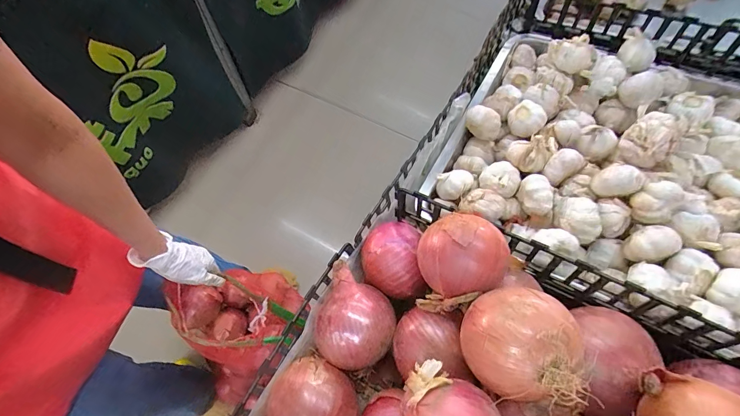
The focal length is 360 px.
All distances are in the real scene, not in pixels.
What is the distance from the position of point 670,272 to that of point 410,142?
3.783 feet

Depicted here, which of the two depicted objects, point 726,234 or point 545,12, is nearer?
point 726,234

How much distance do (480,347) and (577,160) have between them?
28.2cm

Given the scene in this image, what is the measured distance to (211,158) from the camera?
1.437 m

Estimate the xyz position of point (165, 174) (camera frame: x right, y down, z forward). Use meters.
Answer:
(-0.678, -0.112, 1.177)

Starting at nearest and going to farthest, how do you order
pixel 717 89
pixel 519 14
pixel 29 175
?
pixel 29 175
pixel 717 89
pixel 519 14

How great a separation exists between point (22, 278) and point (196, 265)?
0.690ft

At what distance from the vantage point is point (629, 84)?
0.476 meters

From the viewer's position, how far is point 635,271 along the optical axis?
36.1cm

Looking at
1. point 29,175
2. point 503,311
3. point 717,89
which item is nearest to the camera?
point 503,311

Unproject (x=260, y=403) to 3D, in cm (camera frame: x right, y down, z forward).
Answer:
(-11.6, 20.7, 37.6)

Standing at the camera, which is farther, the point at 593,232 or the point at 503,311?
the point at 593,232

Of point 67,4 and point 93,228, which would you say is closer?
point 93,228

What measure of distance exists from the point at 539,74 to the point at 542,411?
452 mm

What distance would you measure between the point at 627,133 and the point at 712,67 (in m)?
0.174

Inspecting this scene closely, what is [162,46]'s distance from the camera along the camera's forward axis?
88.5 centimetres

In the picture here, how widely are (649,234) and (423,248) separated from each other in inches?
9.14

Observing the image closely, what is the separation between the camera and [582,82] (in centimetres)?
49.7

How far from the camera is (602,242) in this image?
415mm

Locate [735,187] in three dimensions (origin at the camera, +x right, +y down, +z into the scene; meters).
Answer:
(0.406, -0.023, 0.396)

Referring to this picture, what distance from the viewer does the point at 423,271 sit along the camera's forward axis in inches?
14.00

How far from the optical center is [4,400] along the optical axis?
1.344 feet

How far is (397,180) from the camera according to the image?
0.457 meters
